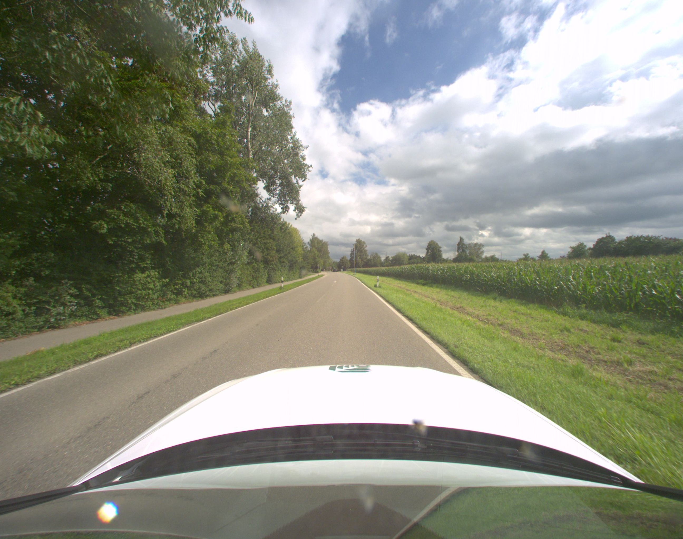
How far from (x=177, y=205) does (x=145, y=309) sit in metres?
5.97

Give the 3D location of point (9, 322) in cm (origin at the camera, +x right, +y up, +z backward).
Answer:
(-976, -155, -740)

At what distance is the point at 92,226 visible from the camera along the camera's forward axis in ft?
31.6

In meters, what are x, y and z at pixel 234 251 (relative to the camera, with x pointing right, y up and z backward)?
(-9.12, 1.29, -20.87)

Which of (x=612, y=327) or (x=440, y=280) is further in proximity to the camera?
(x=440, y=280)

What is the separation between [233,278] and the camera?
68.4 feet

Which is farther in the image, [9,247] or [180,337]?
[9,247]

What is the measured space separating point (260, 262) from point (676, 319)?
96.5 ft

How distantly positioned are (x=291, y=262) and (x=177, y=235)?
25929 mm

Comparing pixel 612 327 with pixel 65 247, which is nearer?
pixel 612 327

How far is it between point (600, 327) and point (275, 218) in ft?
82.6

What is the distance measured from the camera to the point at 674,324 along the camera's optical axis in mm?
6261

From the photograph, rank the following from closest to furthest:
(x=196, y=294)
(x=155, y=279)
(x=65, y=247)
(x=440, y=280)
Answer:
(x=65, y=247) → (x=155, y=279) → (x=196, y=294) → (x=440, y=280)

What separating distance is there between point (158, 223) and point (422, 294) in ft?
46.2

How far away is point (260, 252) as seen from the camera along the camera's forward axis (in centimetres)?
2963

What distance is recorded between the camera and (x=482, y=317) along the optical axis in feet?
29.0

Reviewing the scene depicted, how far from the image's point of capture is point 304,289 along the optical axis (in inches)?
803

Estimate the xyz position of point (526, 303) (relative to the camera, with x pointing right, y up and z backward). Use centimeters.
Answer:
(798, -154, -1134)

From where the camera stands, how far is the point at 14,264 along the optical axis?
22.3 ft

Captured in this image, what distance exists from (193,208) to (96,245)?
13.5 feet

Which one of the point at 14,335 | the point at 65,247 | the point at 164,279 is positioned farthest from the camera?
the point at 164,279

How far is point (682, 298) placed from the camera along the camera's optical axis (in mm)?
6491

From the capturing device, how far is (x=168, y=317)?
9.51 metres
